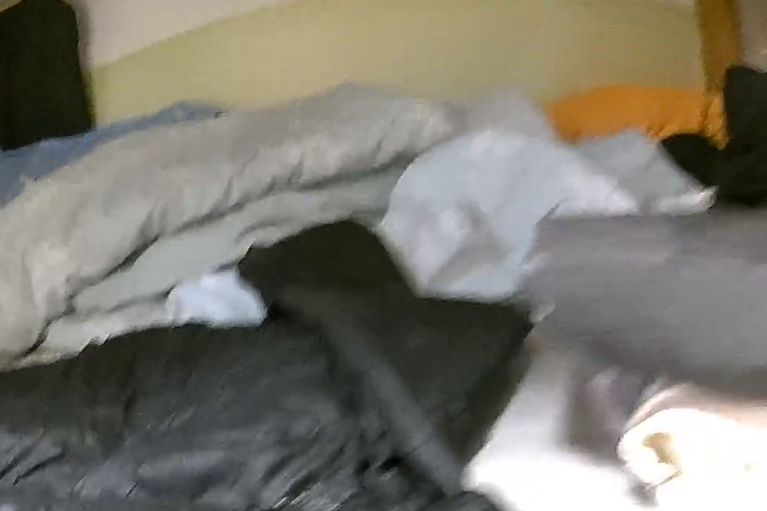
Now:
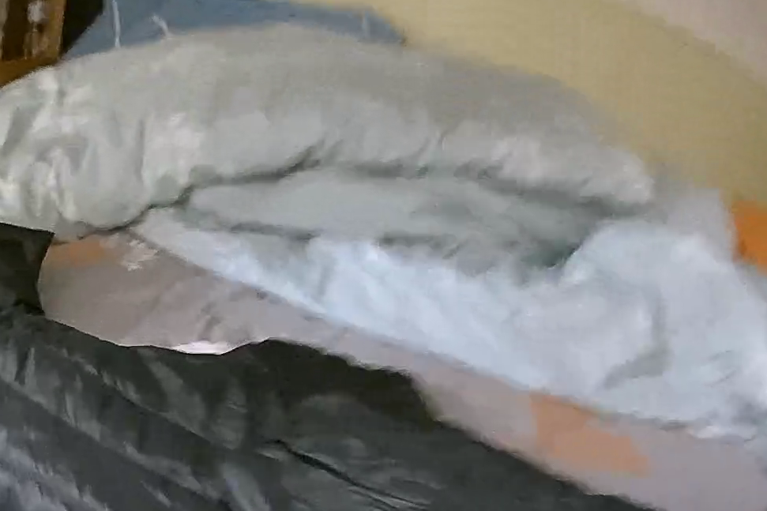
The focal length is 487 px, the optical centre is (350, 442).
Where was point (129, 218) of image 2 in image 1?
[36, 338]
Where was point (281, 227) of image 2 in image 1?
[144, 295]
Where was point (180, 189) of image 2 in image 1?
[64, 299]
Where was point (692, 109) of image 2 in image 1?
[485, 43]
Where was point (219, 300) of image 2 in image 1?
hidden
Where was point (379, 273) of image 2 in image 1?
[215, 293]
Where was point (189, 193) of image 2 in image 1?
[72, 301]
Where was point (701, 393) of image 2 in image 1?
hidden
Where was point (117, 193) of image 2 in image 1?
[20, 320]
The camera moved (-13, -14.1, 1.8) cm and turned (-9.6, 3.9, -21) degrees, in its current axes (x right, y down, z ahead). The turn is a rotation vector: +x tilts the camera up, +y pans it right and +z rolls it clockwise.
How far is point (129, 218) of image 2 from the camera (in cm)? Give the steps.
In image 1: (36, 338)
Lens distortion: too large to triangulate
Depth by eye ≈ 50.0 cm
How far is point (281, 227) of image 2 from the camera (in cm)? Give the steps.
In image 1: (144, 295)
Lens distortion: too large to triangulate
Depth by eye ≈ 50.5 cm
